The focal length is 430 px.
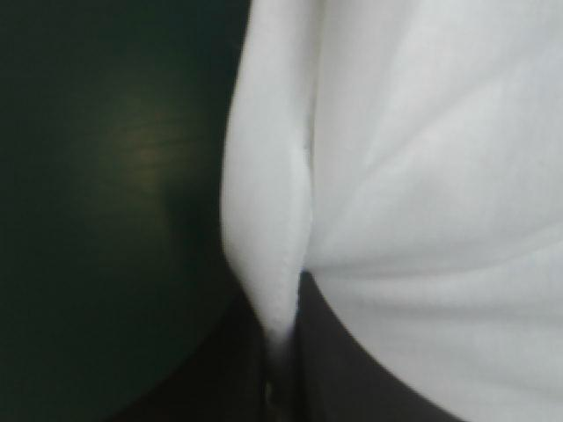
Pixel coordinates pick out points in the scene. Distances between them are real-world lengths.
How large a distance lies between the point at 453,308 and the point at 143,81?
0.322 ft

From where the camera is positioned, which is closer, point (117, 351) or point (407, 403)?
point (407, 403)

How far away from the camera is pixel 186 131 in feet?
0.36

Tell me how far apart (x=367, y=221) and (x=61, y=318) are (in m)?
0.10

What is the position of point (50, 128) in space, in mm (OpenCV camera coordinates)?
(-59, -16, 114)

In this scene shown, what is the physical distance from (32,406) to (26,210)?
0.07 meters

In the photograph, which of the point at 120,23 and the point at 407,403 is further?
the point at 120,23

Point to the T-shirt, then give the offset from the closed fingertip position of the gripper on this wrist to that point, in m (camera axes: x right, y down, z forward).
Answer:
[263,228], offset (-0.005, -0.022, -0.015)

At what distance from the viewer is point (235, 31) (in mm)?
103

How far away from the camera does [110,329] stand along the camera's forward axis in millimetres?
132

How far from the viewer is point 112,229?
122 mm

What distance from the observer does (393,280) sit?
0.11 m

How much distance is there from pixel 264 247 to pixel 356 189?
27 millimetres

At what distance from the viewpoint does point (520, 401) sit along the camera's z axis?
123 mm

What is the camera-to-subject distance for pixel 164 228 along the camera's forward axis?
0.395 feet

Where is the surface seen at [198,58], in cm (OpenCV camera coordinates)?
(-1.9, -3.2, 10.5)

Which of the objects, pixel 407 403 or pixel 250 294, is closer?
pixel 407 403

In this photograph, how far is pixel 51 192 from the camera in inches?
4.71
